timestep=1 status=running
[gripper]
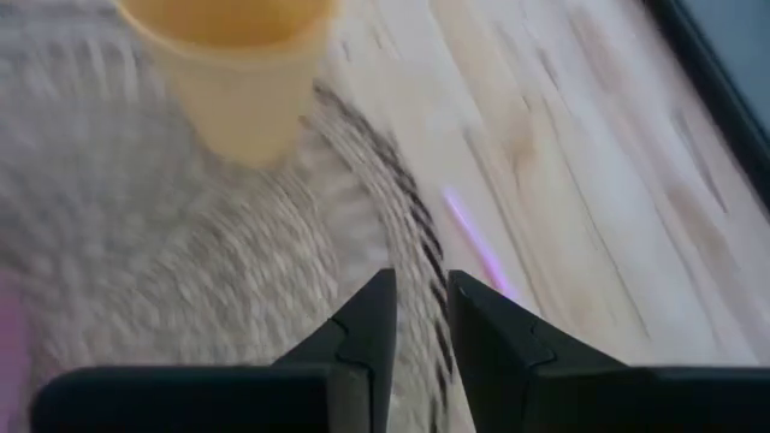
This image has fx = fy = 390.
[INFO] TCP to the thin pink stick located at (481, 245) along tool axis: 13.5 cm
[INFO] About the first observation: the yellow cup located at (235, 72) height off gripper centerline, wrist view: 5.7 cm up
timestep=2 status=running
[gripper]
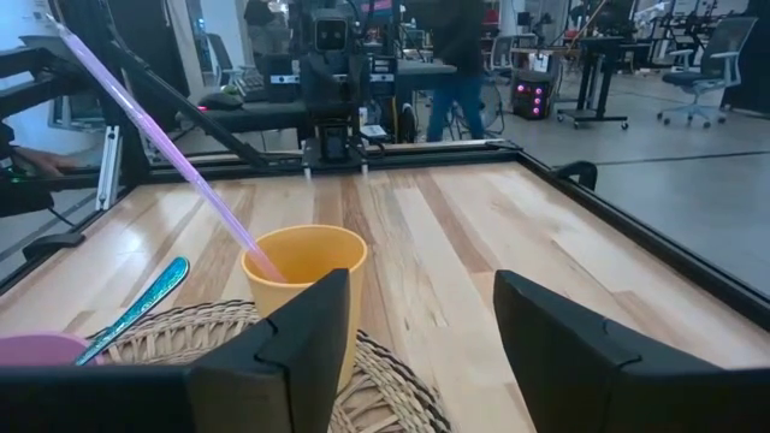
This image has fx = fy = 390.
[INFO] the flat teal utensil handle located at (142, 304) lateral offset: 15.5 cm left
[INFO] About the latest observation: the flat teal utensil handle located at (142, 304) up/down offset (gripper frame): 7.0 cm down
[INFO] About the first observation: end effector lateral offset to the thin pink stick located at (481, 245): 5.0 cm right
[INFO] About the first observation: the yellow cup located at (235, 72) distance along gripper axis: 5.3 cm
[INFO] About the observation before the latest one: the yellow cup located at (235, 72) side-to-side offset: 6.5 cm left
